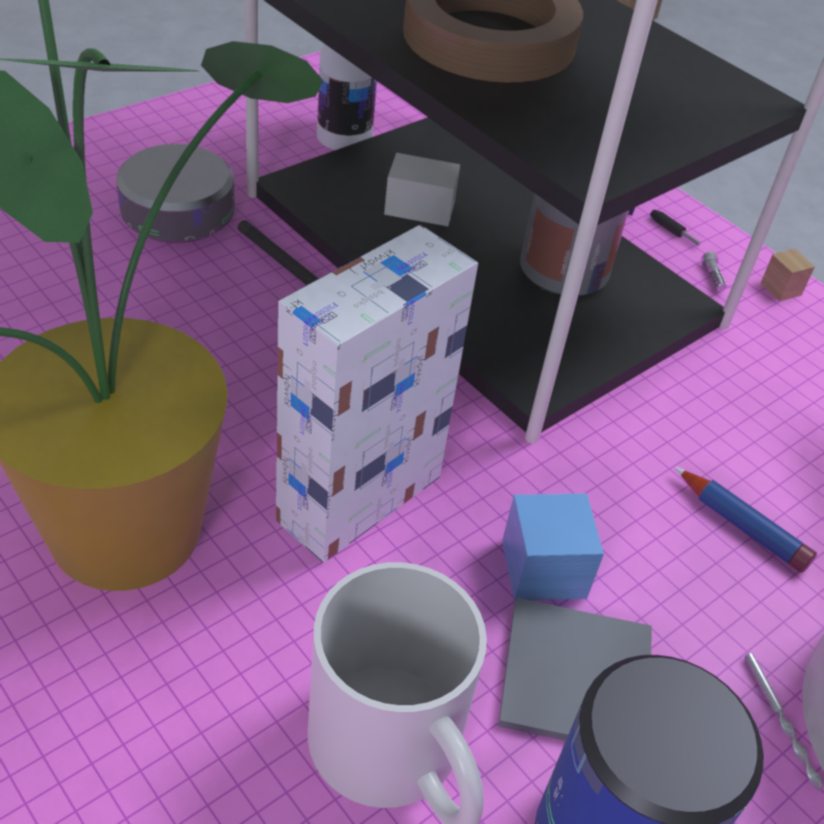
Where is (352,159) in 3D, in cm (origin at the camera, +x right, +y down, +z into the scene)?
(-4.8, -20.3, 86.0)

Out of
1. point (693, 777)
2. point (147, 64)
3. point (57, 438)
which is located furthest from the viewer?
point (147, 64)

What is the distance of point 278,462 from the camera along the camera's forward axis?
0.579m

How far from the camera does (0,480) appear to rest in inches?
24.31

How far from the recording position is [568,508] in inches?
23.21

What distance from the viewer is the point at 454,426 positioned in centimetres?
68.3

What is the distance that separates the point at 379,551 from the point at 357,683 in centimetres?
8.7

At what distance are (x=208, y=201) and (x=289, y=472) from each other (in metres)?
0.280

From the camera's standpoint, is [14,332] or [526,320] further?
[526,320]

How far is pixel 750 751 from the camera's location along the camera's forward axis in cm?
42.2

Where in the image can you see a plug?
[672, 226]

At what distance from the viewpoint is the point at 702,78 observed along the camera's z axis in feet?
2.192

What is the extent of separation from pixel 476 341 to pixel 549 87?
171mm

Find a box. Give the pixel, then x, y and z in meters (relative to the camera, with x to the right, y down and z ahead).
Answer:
(367, 386), at (-0.021, -0.012, 0.523)

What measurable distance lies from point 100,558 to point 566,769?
253 mm

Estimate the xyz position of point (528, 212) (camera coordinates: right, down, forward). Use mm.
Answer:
(91, -155, 833)

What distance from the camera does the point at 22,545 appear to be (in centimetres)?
58.8

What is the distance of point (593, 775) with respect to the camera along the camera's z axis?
0.416 meters

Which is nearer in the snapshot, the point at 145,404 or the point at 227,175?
the point at 145,404
